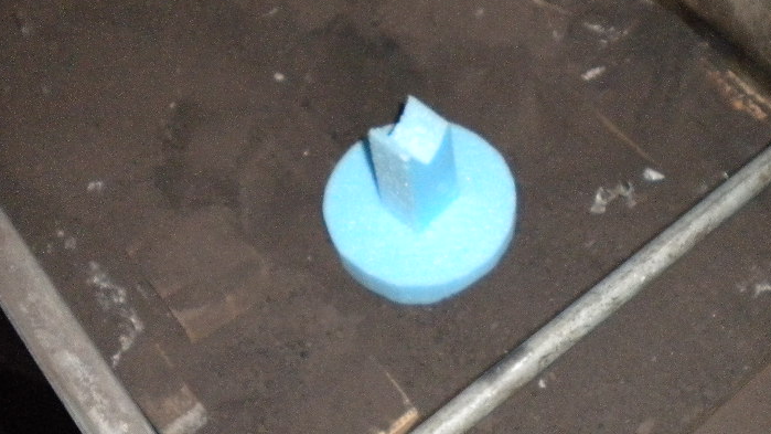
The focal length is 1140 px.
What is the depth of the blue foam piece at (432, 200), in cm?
87.5
